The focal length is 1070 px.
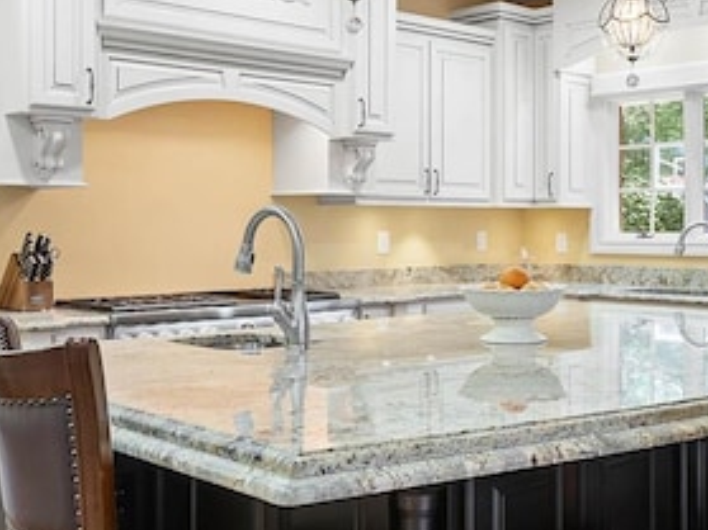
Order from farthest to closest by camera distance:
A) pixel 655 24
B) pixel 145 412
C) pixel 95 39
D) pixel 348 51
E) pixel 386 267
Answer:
pixel 386 267
pixel 348 51
pixel 95 39
pixel 655 24
pixel 145 412

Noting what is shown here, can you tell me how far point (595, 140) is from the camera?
6404mm

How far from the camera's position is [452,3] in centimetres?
642

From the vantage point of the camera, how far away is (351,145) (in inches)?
213

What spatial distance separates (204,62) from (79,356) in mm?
3414

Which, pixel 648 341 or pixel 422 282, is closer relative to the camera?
pixel 648 341

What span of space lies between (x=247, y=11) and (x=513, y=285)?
256 cm

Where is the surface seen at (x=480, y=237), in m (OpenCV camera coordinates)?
(0.81, -0.18, 6.68)

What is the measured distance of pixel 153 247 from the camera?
5.13 meters

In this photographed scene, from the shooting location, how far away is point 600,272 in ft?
21.0

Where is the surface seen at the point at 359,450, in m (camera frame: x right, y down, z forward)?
(0.01, 0.25, 1.44)

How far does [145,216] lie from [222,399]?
3.33m

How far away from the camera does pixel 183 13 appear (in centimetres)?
464

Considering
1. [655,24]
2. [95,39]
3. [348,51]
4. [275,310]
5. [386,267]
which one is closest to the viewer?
[275,310]

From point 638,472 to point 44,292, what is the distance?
9.87 ft

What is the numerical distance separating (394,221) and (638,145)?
156 cm

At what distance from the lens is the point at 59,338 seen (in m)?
4.08

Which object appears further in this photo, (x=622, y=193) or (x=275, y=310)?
(x=622, y=193)

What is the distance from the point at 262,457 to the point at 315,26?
388cm

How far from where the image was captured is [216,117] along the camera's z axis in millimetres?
5369

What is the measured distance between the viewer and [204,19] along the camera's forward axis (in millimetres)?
4691

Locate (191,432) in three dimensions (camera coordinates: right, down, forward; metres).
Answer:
(-0.24, 0.25, 1.62)
